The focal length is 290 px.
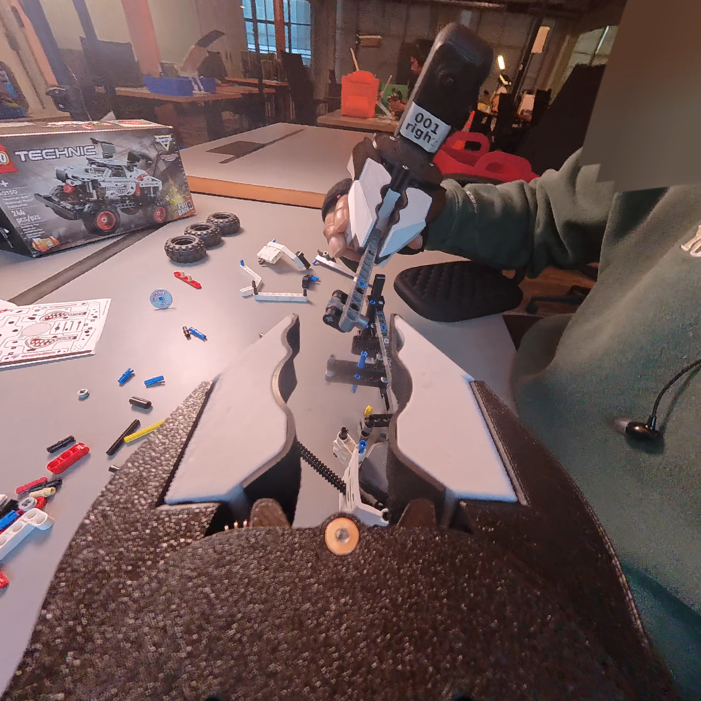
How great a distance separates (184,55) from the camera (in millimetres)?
3434

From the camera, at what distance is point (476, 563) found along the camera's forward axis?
4.9 centimetres

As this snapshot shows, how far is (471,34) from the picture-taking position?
0.681 feet

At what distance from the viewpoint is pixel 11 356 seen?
0.28 m

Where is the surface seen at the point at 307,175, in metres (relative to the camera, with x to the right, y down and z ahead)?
(-0.111, -0.459, 0.769)

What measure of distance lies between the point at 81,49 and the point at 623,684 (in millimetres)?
5466

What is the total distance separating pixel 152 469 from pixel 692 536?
0.25m

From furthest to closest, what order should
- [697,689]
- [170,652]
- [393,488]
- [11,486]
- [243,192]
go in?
[243,192] → [11,486] → [697,689] → [393,488] → [170,652]

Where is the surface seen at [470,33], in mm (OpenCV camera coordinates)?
(85, -224, 207)

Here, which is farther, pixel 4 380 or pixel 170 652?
pixel 4 380

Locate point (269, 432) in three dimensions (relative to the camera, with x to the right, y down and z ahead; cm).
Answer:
(-2.1, 2.1, 7.6)

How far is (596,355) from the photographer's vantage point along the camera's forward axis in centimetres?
22.4

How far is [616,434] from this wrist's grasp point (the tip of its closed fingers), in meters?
0.20

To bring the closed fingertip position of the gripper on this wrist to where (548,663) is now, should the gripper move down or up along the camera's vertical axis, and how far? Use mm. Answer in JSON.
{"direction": "down", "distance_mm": 56}

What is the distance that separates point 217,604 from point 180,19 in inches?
213.94

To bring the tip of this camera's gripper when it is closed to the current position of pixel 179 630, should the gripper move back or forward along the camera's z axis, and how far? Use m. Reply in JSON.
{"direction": "back", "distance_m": 0.111}

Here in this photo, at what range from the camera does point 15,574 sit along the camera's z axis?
17.0 cm

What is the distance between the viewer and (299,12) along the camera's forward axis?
4311mm

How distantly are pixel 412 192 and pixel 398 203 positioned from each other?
1.5cm

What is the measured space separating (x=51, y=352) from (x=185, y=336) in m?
0.12

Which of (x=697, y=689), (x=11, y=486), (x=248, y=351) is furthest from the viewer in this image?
(x=11, y=486)

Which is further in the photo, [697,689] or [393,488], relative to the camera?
[697,689]

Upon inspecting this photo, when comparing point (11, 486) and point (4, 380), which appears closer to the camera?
point (11, 486)

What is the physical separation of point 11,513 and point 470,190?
1.697ft

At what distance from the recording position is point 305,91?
2.82 meters

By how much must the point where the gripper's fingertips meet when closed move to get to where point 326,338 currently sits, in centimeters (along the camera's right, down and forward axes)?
(-2.9, 0.0, 19.4)

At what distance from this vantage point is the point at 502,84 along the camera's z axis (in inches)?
177.62
